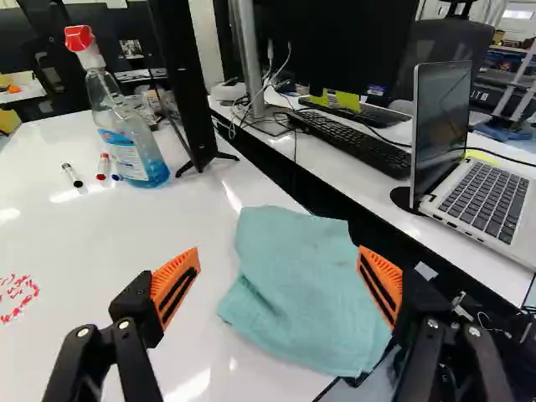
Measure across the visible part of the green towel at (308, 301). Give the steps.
Actual size ≈ 19.5 cm
Endpoints: (294, 362), (328, 218)
Apparent size = √((328 - 294)² + (362 - 218)²) = 148 px
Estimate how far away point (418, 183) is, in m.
0.343
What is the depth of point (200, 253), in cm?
30.2
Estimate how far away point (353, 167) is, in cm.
47.7
